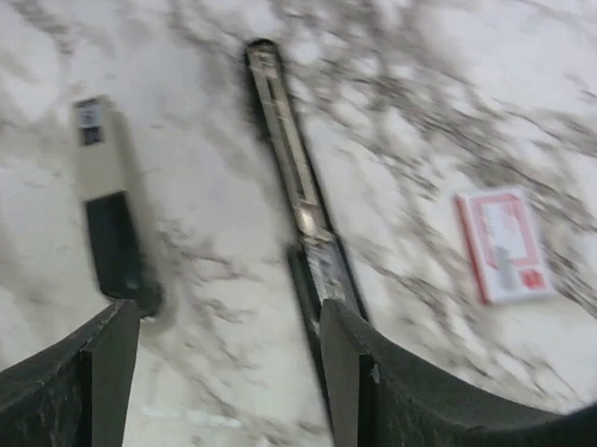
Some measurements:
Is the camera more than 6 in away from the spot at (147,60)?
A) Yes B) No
A

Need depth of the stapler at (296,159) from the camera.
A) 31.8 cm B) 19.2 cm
A

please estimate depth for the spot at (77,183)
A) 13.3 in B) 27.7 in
A

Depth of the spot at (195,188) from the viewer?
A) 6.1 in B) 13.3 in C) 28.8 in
B

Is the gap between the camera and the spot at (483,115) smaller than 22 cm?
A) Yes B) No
B

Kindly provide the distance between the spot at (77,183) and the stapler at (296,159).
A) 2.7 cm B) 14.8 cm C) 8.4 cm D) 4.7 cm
B

